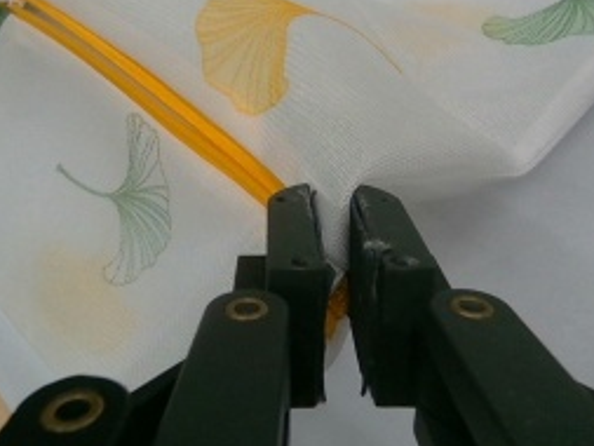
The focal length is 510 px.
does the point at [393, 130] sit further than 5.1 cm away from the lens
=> yes
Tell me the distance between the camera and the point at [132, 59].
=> approx. 16.5 cm
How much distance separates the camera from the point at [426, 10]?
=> approx. 19.5 cm
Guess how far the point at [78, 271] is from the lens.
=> approx. 17.9 cm
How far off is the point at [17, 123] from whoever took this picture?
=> approx. 20.4 cm
